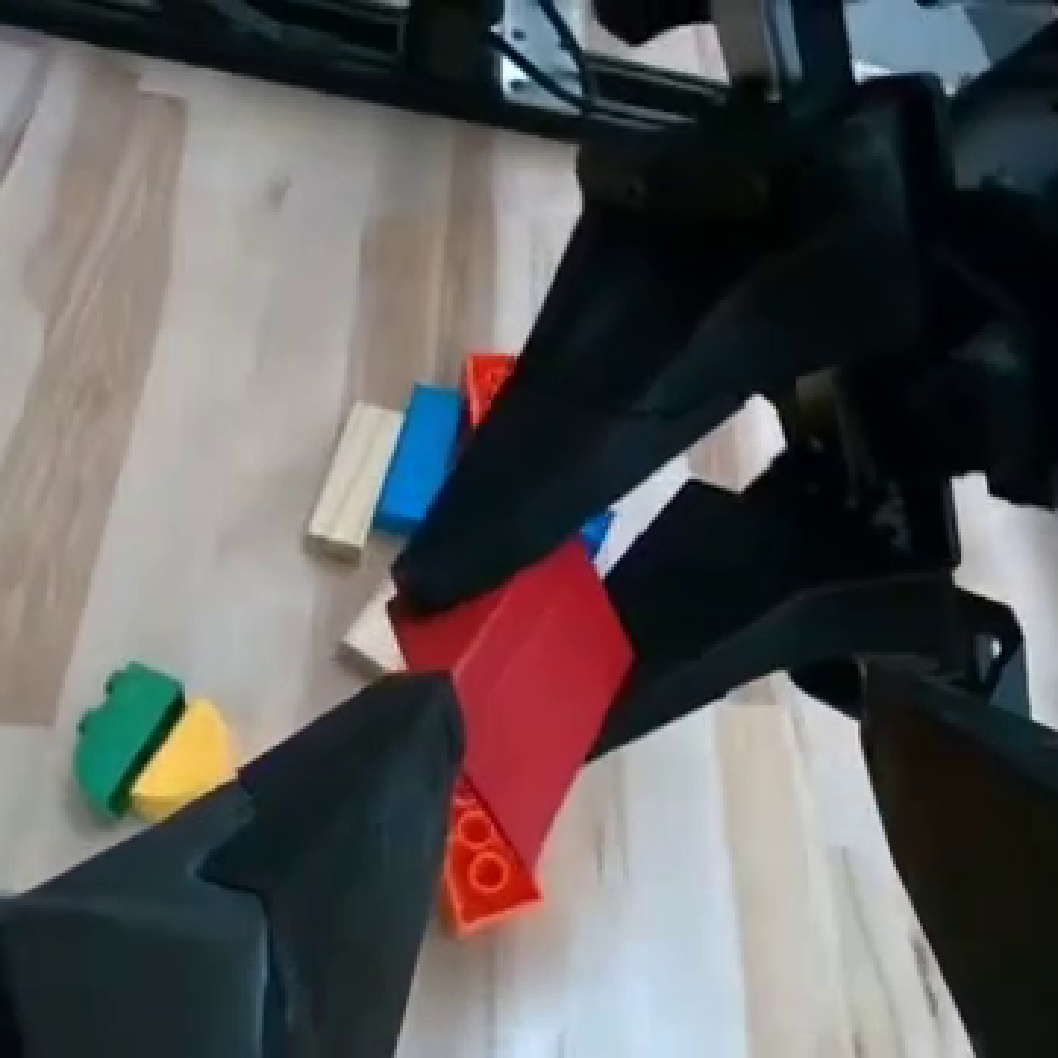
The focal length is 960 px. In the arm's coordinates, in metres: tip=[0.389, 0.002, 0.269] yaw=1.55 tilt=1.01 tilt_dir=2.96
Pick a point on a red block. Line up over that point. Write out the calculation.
Red block: at (533, 650)
Spot straight below the gripper: (412, 1048)
Gap right in the image ≈ -0.012 m, after correcting for the viewing angle (in raw pixels, the point is right of the landing spot)
Gap up in the image ≈ 0.015 m
Image right, in the arm's axes = (cos(yaw), sin(yaw)) = (cos(1.55), sin(1.55)) = (0.021, 1.000)
Image up, in the arm's axes = (-sin(yaw), cos(yaw)) = (-1.000, 0.021)
Move = gap right · image right + gap up · image up = -0.012 · (0.021, 1.000) + 0.015 · (-1.000, 0.021) = (-0.015, -0.012) m
New position = tip + move = (0.389, 0.002) + (-0.015, -0.012) = (0.374, -0.010) m
Length of the move = √((-0.015)² + (-0.012)²) = 0.019 m
Lined up already (within 0.02 m)? 0.019 < 0.02, so yes
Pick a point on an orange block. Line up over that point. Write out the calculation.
Orange block: at (492, 891)
Spot straight below the gripper: (412, 1048)
Gap right in the image ≈ 0.021 m
Gap up in the image ≈ 0.047 m
Image right, in the arm's axes = (cos(yaw), sin(yaw)) = (cos(1.55), sin(1.55)) = (0.021, 1.000)
Image up, in the arm's axes = (-sin(yaw), cos(yaw)) = (-1.000, 0.021)
Move = gap right · image right + gap up · image up = 0.021 · (0.021, 1.000) + 0.047 · (-1.000, 0.021) = (-0.047, 0.022) m
New position = tip + move = (0.389, 0.002) + (-0.047, 0.022) = (0.342, 0.024) m
Length of the move = √((-0.047)² + 0.022²) = 0.052 m
Lined up already (within 0.02 m)? 0.052 ≥ 0.02, so no
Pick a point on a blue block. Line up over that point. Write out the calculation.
Blue block: at (433, 412)
Spot straight below the gripper: (412, 1048)
Gap right in the image ≈ -0.021 m, after correcting for the viewing angle (in raw pixels, the point is right of the landing spot)
Gap up in the image ≈ 0.264 m
Image right, in the arm's axes = (cos(yaw), sin(yaw)) = (cos(1.55), sin(1.55)) = (0.021, 1.000)
Image up, in the arm's axes = (-sin(yaw), cos(yaw)) = (-1.000, 0.021)
Move = gap right · image right + gap up · image up = -0.021 · (0.021, 1.000) + 0.264 · (-1.000, 0.021) = (-0.264, -0.015) m
New position = tip + move = (0.389, 0.002) + (-0.264, -0.015) = (0.125, -0.013) m
Length of the move = √((-0.264)² + (-0.015)²) = 0.264 m
Lined up already (within 0.02 m)? 0.264 ≥ 0.02, so no
